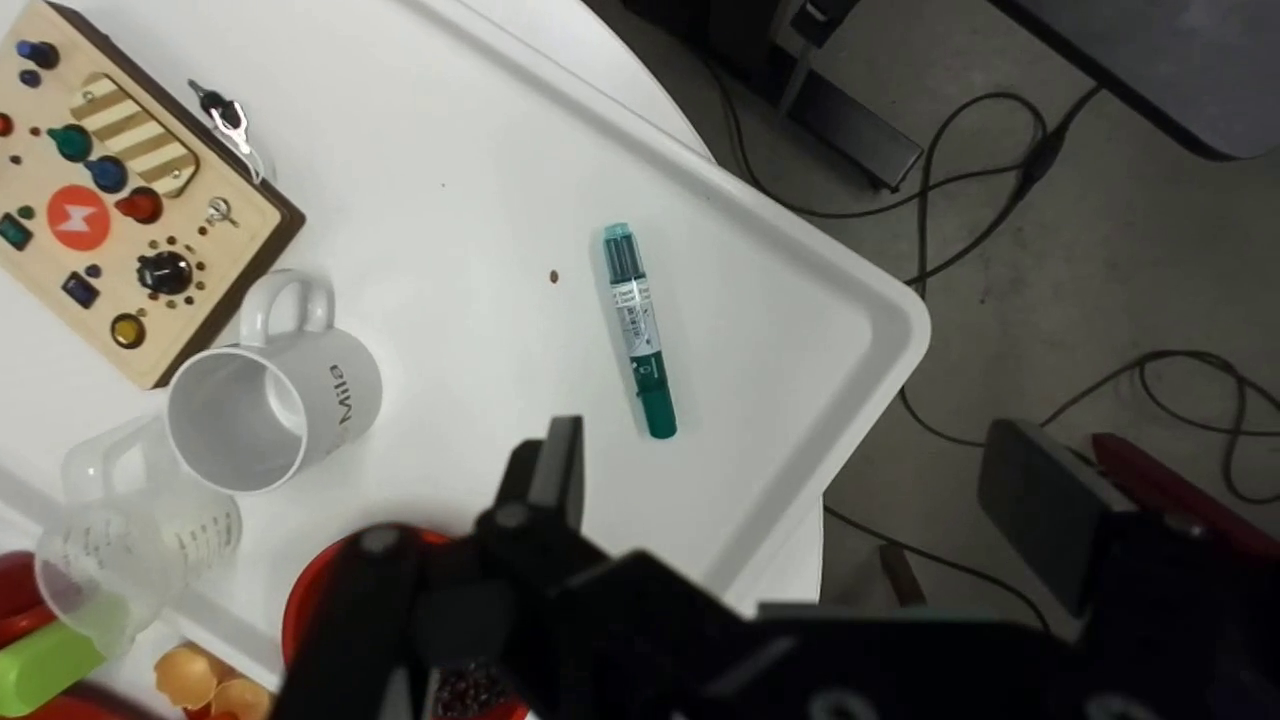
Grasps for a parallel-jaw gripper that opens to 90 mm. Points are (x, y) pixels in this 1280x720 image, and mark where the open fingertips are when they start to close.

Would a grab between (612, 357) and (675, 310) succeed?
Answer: Yes

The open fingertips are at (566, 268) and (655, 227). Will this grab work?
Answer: No

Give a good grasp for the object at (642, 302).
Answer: [[609, 338], [674, 323]]

